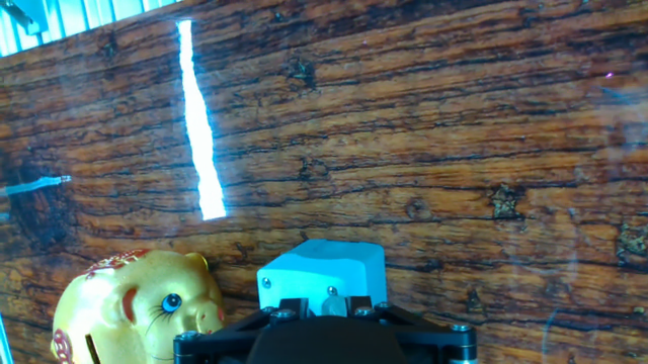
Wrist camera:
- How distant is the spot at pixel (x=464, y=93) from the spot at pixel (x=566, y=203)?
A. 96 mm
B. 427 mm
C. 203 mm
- A
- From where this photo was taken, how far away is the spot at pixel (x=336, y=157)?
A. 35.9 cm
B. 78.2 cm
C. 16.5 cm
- A
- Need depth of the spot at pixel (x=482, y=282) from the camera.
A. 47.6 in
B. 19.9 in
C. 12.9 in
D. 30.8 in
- C
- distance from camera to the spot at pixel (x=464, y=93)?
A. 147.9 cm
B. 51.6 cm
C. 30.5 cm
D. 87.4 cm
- C
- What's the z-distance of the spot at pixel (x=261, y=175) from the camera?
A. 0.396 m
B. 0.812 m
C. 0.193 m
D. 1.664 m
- A
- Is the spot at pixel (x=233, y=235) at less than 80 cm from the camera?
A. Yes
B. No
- A
